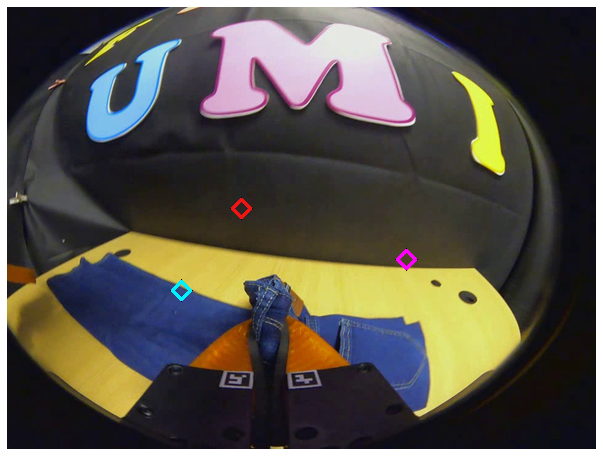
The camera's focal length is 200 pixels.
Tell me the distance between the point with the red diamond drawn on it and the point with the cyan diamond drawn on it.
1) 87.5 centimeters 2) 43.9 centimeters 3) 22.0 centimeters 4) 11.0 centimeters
3
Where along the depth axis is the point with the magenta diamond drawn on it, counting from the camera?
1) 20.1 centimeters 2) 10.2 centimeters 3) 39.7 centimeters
3
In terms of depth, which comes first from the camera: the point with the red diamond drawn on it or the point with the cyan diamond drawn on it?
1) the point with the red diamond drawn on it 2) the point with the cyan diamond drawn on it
2
